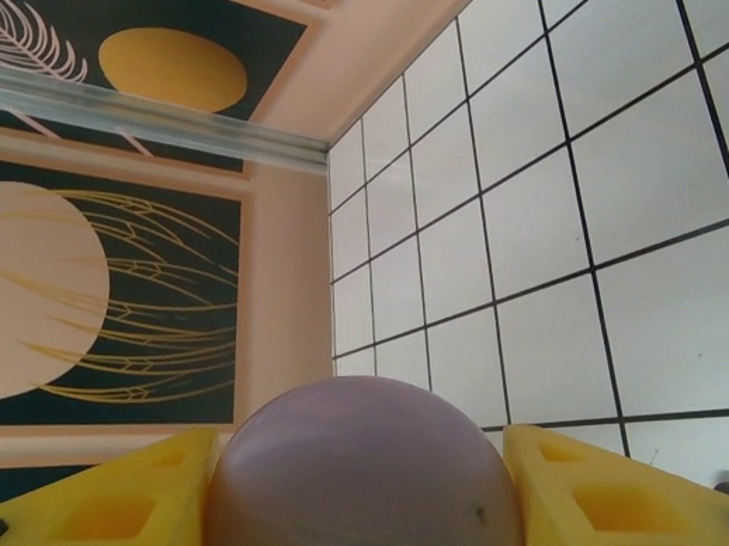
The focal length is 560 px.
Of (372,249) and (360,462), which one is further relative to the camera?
(372,249)

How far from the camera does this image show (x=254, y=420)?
3.45 inches

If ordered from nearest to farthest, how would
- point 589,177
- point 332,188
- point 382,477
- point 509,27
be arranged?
1. point 382,477
2. point 589,177
3. point 509,27
4. point 332,188

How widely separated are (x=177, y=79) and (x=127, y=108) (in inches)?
3.52

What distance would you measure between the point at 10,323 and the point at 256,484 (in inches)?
26.02

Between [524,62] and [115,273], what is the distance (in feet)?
1.736

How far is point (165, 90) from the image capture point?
713 mm

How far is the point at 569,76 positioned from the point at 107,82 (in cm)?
56.3

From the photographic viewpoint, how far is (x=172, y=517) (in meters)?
0.067

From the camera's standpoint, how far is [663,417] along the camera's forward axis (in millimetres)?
332

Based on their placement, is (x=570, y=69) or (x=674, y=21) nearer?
(x=674, y=21)

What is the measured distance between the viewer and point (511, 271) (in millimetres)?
454

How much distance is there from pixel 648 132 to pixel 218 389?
1.845ft

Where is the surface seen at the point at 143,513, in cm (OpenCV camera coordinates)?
(-2.6, 2.9, 6.6)

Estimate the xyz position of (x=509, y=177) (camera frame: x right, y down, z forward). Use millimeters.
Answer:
(122, -81, 468)

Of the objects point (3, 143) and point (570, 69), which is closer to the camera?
point (570, 69)

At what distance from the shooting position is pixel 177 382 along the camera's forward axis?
27.00 inches

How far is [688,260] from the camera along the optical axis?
0.327m

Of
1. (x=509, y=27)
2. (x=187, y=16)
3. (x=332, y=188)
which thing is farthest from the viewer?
(x=332, y=188)

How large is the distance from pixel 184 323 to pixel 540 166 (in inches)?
19.03

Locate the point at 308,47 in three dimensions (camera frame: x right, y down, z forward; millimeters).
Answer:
(-67, -268, 646)

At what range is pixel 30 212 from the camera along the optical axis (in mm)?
654

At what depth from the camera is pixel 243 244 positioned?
0.778 meters
